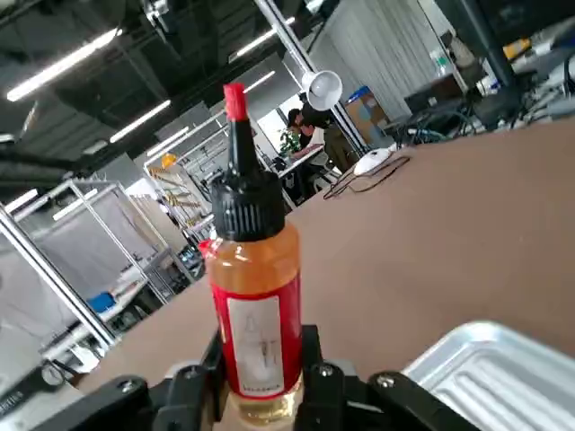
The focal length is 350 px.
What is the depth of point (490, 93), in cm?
92.3
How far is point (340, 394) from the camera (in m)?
0.095
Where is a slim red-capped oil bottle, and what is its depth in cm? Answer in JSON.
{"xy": [252, 259], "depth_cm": 10.3}
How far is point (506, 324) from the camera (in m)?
0.274
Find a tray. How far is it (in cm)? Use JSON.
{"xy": [504, 381], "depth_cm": 23.0}
